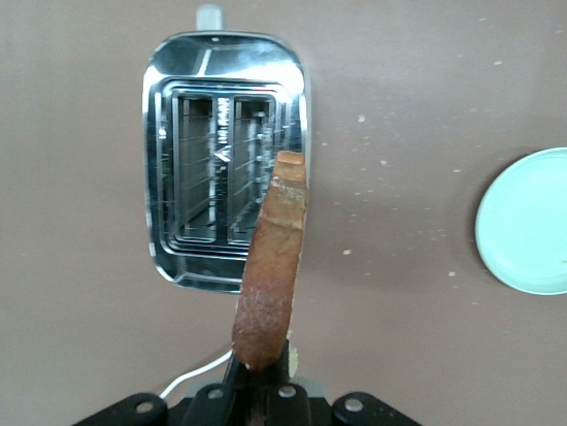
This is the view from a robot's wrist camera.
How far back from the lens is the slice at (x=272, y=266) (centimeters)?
About 14.0 cm

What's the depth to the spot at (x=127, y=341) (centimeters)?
About 63.6 cm

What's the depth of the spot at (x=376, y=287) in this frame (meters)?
About 0.577 m

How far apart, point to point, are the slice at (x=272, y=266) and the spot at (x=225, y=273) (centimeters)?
About 26.0 cm

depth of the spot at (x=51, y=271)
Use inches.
About 24.4 in

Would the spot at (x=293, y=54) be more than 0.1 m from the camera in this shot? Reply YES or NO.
YES

